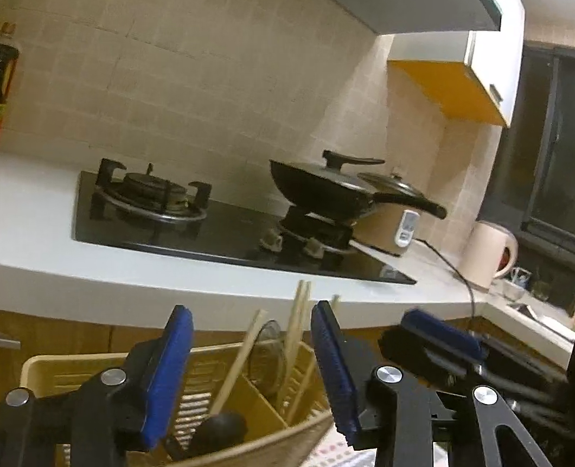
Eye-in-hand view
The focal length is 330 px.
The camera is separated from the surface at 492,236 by 104.1 centimeters.
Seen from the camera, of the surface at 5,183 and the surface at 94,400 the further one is the surface at 5,183.
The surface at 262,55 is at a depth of 86.5 centimeters.
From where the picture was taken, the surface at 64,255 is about 27.9 centimeters away.
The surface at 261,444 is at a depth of 13.2 centimeters.
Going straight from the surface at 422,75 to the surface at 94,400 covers 137.6 centimeters.
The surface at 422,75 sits 112.7 centimeters from the camera.
